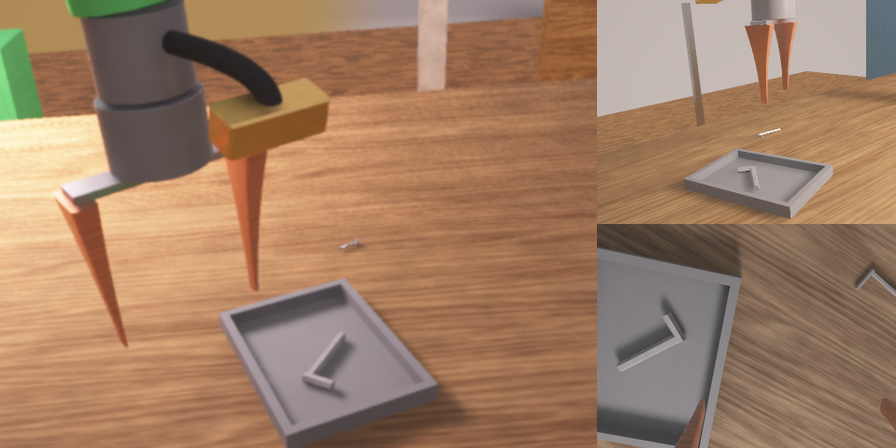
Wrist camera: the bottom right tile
camera to the surface at [601, 342] distance pls

25.9 centimetres.

What's the range from the camera to the surface at [650, 317]?

25.3 centimetres.

So how far away from us is the tray seen at [636, 324] in this picture?

25.5 centimetres.

